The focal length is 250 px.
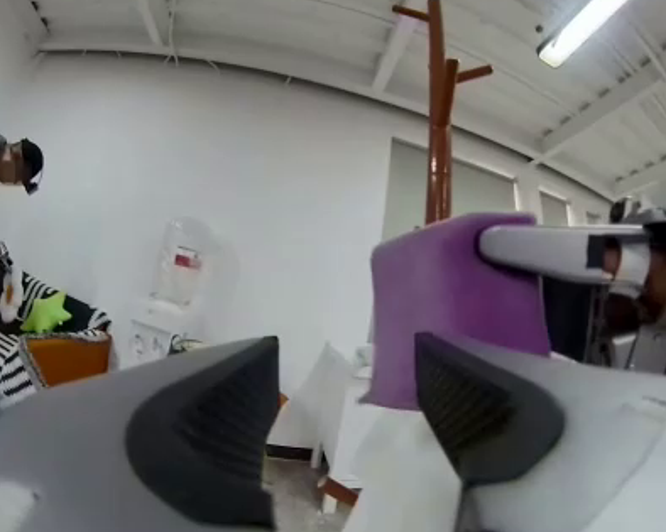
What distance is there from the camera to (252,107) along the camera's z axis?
5.489ft

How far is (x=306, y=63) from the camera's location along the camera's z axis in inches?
63.06

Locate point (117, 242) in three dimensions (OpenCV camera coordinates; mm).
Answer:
(-1419, -97, 1420)

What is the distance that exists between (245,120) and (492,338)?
202.4 centimetres

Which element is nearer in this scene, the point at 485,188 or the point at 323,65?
the point at 323,65

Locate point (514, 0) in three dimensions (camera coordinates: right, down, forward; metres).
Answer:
(1.099, -1.546, 0.791)

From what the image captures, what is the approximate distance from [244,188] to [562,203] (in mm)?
3478

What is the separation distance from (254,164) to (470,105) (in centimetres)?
190.4

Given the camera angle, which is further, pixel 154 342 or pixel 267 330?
pixel 267 330

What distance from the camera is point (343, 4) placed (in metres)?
1.125

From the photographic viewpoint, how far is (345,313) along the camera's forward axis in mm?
1641

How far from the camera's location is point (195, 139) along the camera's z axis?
1.573 m

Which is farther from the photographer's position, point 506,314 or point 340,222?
point 340,222

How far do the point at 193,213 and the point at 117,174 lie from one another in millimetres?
695

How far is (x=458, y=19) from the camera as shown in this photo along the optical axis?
41.21 inches

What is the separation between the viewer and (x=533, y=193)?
217.1 centimetres

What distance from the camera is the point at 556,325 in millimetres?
159

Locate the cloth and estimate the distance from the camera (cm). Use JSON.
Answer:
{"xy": [455, 309], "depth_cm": 15.6}
